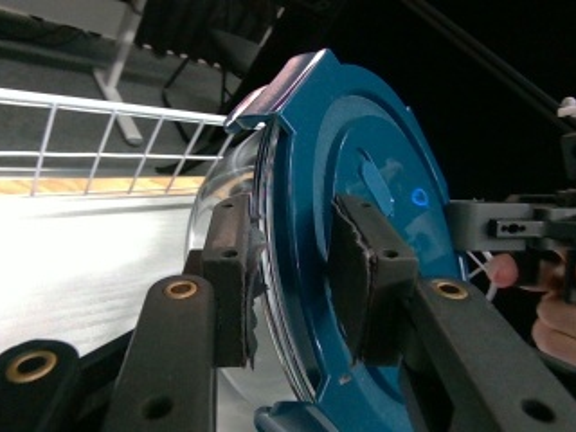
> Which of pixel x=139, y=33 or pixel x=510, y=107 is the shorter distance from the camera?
Pixel x=510, y=107.
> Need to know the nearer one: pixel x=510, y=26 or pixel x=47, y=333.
Pixel x=47, y=333.
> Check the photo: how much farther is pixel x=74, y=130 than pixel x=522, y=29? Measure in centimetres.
About 35.1 centimetres.
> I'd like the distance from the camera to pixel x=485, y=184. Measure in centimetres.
About 111.6 centimetres.
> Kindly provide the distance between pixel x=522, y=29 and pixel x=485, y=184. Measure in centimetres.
About 40.7 centimetres.
